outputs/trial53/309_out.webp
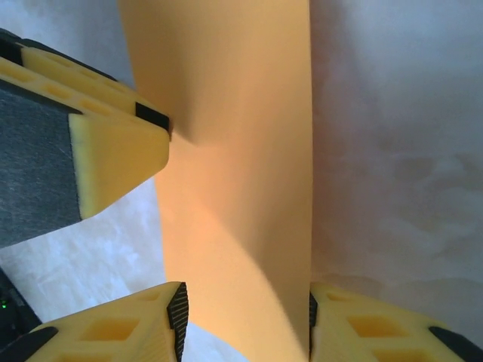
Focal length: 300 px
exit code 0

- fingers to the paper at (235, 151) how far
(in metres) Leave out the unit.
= 0.052
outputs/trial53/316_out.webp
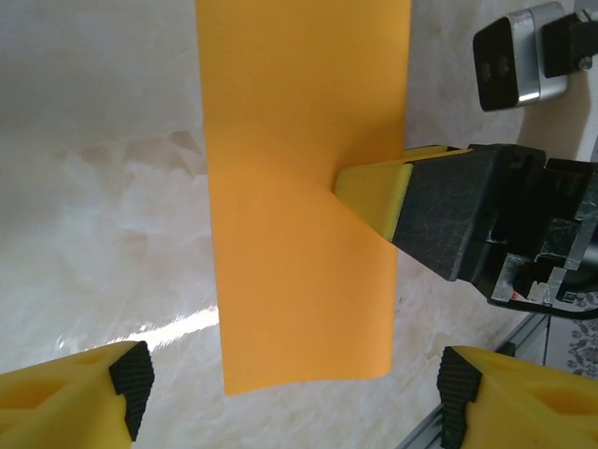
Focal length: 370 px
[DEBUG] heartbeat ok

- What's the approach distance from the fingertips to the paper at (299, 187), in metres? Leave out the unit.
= 0.105
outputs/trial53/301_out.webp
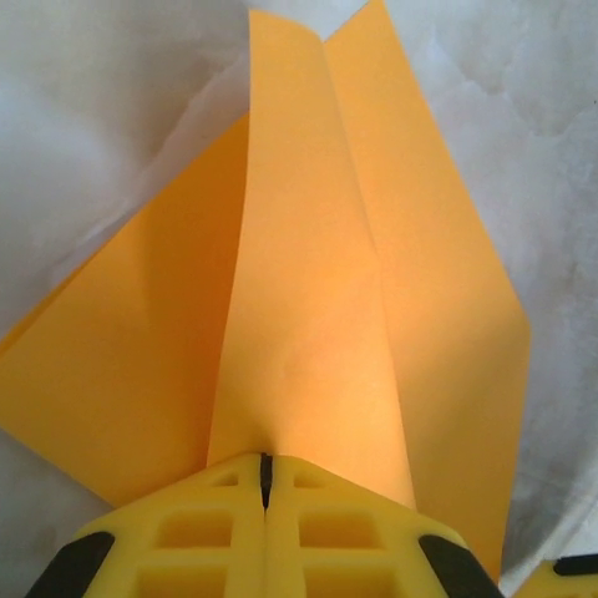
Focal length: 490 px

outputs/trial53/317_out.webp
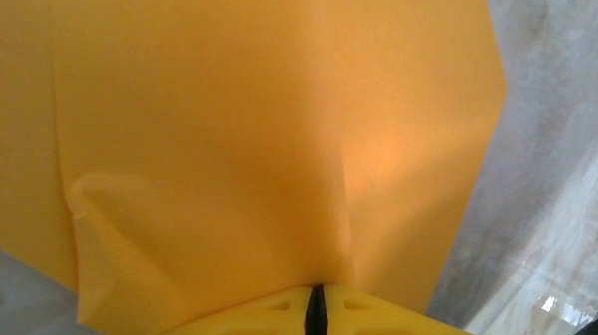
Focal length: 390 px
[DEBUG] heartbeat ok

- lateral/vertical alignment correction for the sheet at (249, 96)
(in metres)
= left: 0.012; up: 0.052
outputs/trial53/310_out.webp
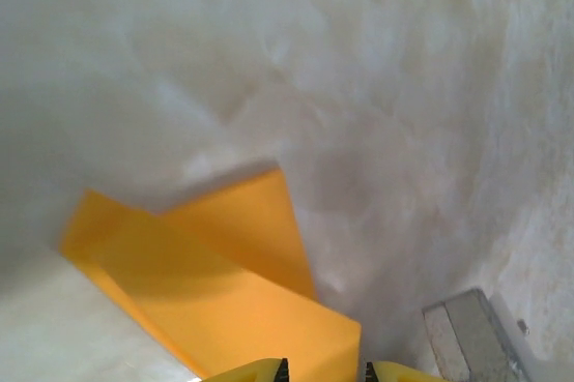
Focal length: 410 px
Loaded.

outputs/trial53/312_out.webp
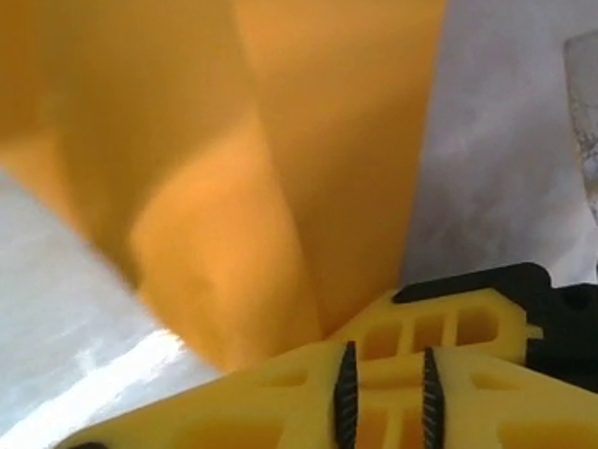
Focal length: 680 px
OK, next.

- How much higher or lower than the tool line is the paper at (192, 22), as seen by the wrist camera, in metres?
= up: 0.033
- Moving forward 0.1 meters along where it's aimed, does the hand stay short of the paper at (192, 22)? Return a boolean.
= false
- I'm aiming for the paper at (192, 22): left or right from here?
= left
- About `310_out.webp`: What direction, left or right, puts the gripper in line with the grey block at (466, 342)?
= right
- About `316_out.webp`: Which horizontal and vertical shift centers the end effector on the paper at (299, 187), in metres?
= right: 0.002; up: 0.009
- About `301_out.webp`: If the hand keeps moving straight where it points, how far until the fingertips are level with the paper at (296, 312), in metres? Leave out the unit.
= 0.009
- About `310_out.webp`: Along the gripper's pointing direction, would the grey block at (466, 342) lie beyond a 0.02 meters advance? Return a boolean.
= true
